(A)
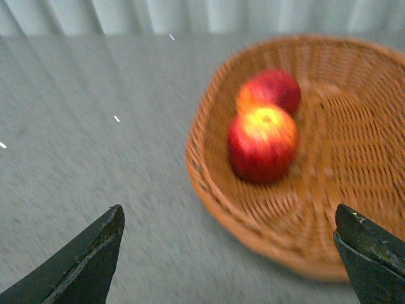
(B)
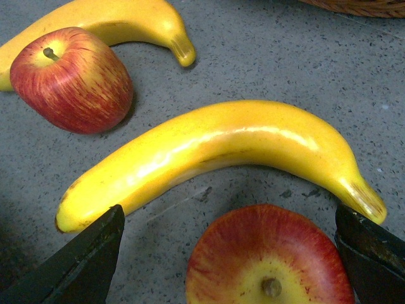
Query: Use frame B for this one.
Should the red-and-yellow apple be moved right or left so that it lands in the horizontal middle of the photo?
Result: right
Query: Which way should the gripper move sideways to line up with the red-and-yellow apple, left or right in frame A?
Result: right
